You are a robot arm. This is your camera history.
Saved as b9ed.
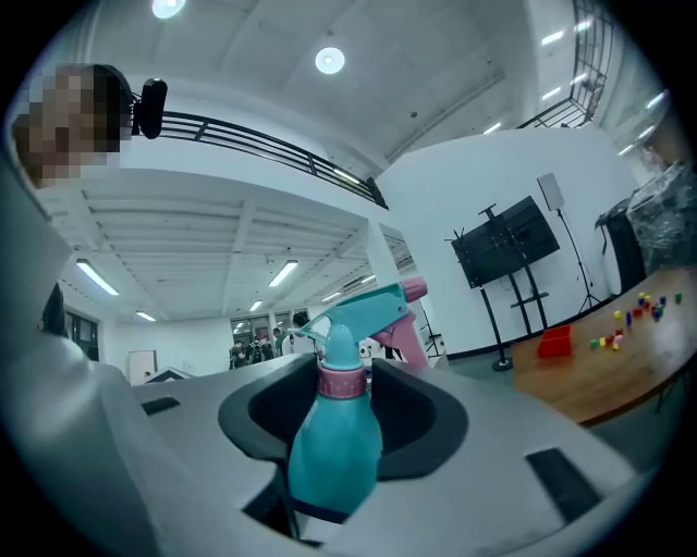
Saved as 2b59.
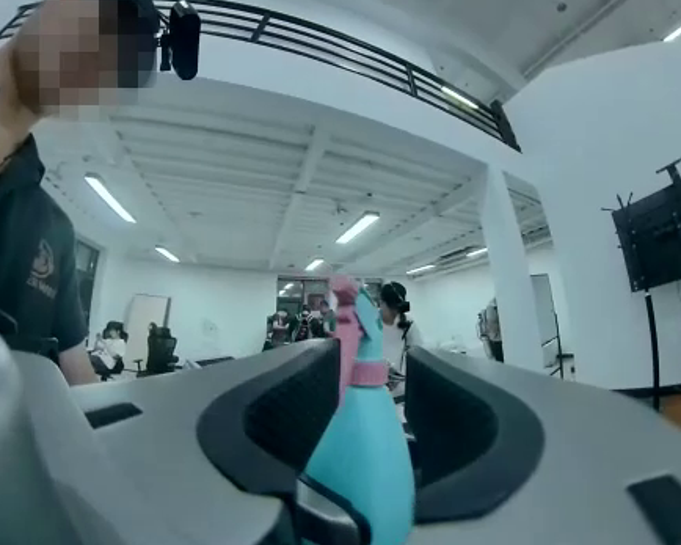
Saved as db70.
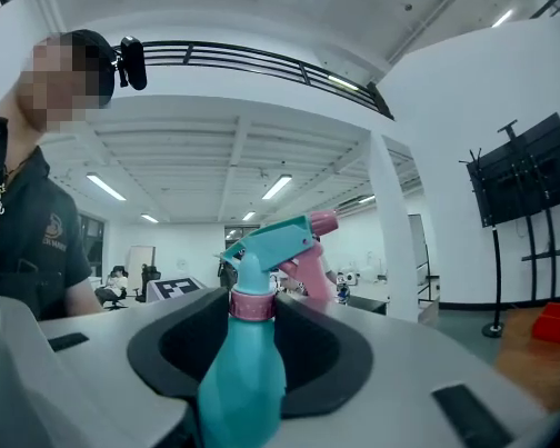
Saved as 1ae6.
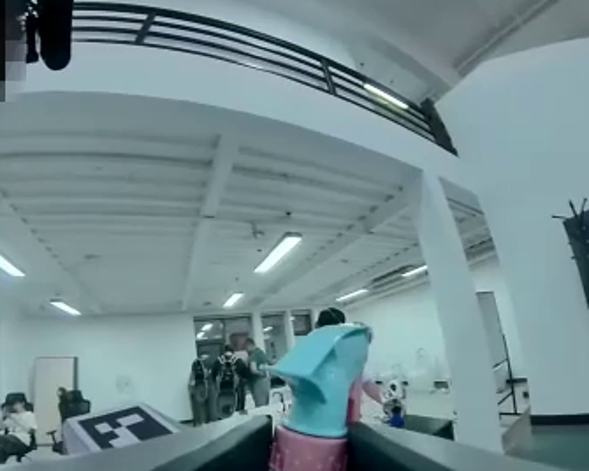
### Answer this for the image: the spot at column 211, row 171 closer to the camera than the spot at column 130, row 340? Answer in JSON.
{"estimate": true}

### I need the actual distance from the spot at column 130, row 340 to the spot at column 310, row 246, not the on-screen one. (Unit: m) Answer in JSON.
{"estimate_m": 3.87}

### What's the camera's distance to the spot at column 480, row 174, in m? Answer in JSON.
{"estimate_m": 2.21}

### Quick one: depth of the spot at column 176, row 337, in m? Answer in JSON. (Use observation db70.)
{"estimate_m": 0.05}

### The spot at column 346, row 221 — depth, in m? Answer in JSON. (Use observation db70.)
{"estimate_m": 5.66}

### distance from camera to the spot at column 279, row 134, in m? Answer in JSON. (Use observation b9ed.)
{"estimate_m": 2.21}

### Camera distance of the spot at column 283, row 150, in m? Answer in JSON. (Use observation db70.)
{"estimate_m": 2.27}

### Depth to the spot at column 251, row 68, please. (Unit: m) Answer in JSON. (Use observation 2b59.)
{"estimate_m": 1.08}

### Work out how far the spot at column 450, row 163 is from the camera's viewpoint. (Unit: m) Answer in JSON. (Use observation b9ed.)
{"estimate_m": 1.85}

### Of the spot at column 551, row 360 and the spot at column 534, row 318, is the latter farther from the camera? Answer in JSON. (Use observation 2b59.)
{"estimate": false}

